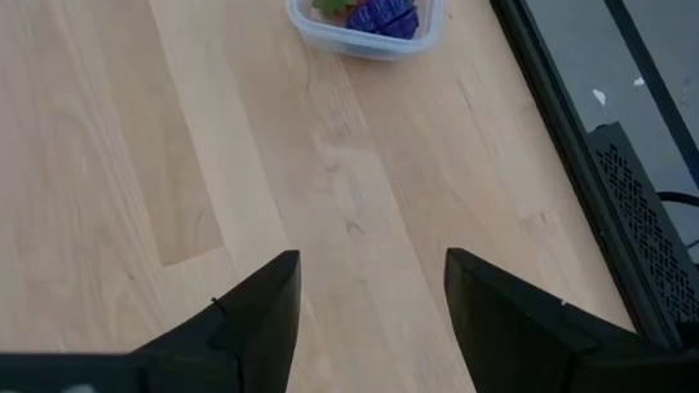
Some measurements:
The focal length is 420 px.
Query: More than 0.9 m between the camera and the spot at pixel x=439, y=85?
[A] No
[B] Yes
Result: A
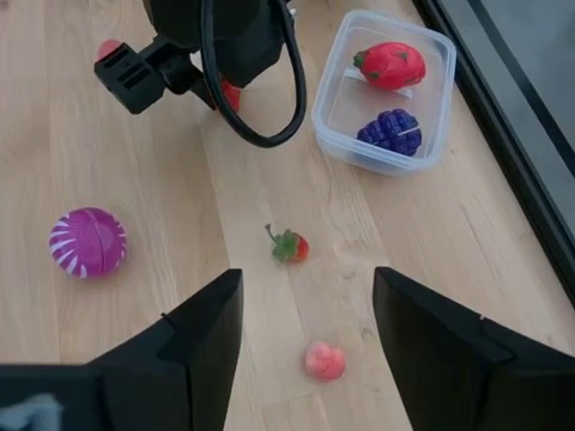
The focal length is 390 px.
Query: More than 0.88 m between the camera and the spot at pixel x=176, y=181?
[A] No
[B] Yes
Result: A
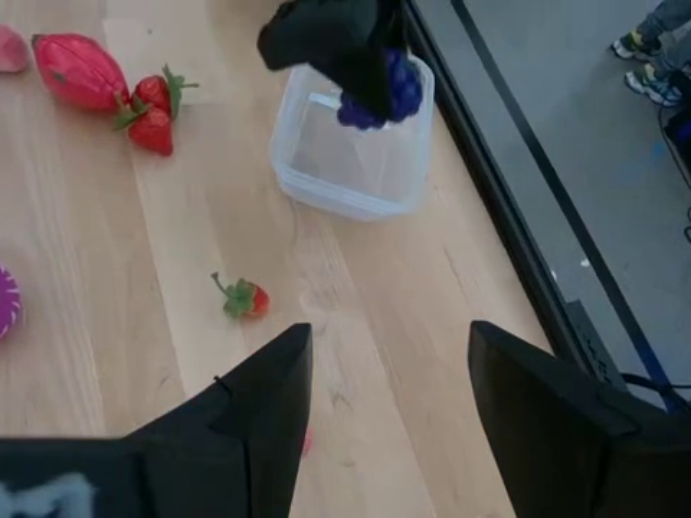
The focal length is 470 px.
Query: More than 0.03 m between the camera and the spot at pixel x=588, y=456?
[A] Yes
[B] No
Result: A
